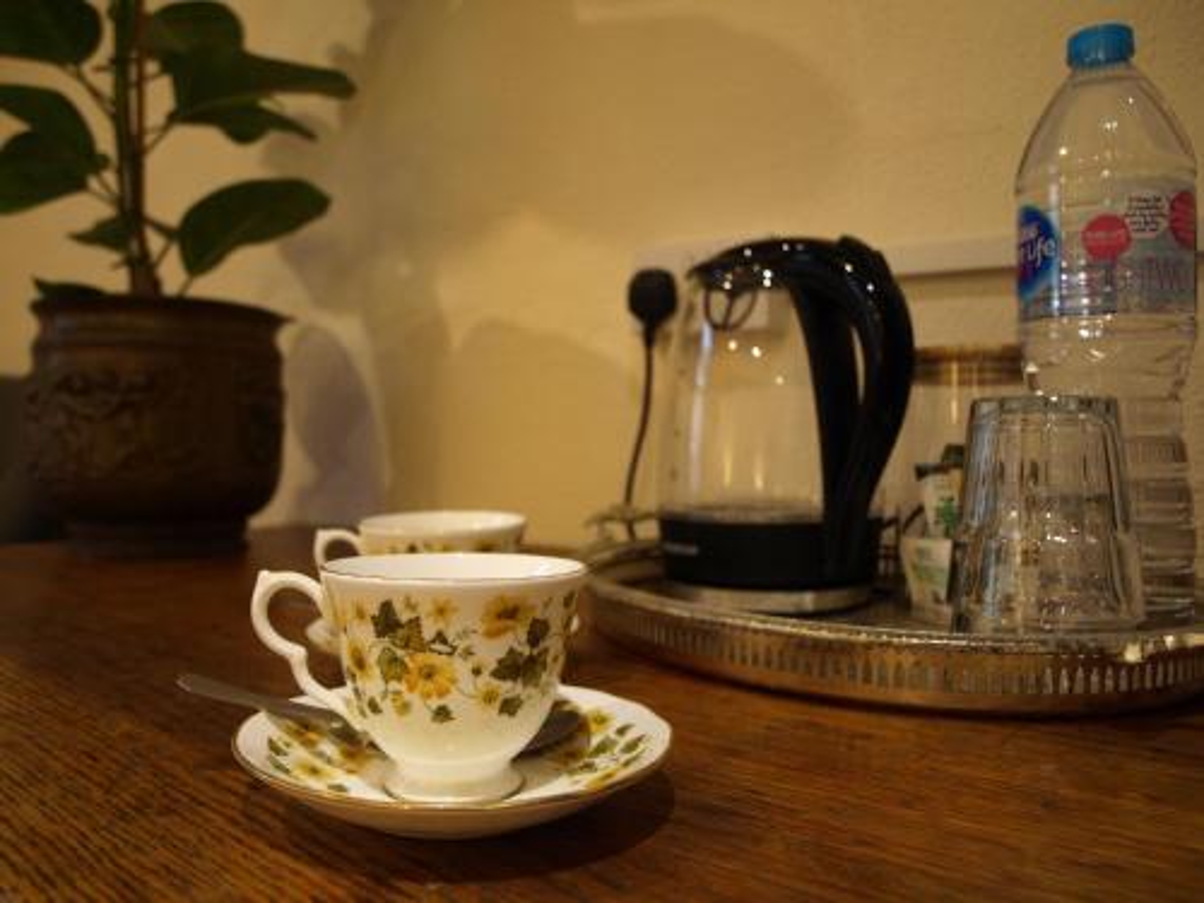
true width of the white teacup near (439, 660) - 8.3cm
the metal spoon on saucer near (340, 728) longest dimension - 14.4cm
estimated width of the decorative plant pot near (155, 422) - 19.5cm
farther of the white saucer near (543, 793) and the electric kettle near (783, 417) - The electric kettle
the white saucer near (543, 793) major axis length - 13.4cm
